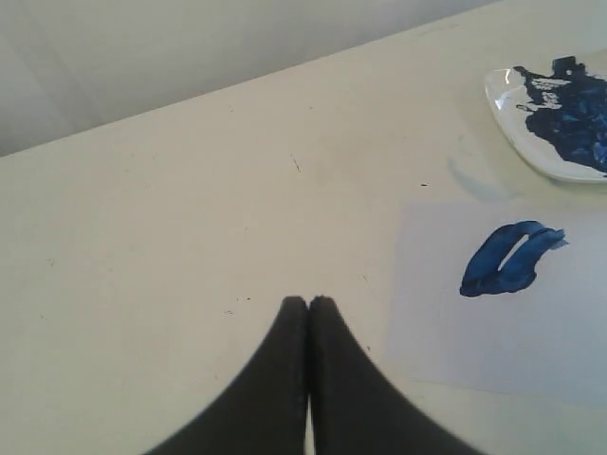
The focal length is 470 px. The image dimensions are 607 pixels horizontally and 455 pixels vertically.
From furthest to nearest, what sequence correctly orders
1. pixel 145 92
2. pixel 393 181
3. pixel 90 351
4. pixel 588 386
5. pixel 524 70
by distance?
pixel 145 92 → pixel 524 70 → pixel 393 181 → pixel 90 351 → pixel 588 386

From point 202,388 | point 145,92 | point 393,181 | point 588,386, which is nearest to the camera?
point 588,386

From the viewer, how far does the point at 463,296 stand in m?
0.436

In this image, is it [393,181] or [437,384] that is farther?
[393,181]

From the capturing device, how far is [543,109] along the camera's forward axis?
0.587 metres

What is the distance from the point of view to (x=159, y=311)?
1.623 ft

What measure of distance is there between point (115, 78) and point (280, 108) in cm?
28.5

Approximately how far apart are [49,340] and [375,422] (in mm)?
523

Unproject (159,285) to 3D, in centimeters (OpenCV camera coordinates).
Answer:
(-15.8, 8.8, 52.1)

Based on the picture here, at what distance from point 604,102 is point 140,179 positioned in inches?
24.08

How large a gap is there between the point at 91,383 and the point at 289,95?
495 mm

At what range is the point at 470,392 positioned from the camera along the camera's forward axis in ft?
1.229

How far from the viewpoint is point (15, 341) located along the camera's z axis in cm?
50.5

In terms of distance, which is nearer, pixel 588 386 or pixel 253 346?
pixel 588 386

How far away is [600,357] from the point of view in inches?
14.69

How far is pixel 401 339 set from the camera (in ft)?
1.370

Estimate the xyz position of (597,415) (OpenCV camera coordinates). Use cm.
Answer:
(21.6, 15.4, 34.5)

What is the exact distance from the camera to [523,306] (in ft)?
1.370

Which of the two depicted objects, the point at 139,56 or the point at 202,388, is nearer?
the point at 202,388

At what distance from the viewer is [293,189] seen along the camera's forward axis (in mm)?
592

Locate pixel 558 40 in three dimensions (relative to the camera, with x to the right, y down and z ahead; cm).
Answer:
(38.6, -25.1, 71.2)

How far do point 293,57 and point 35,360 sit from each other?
609 millimetres

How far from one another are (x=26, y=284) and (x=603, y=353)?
60.0 centimetres
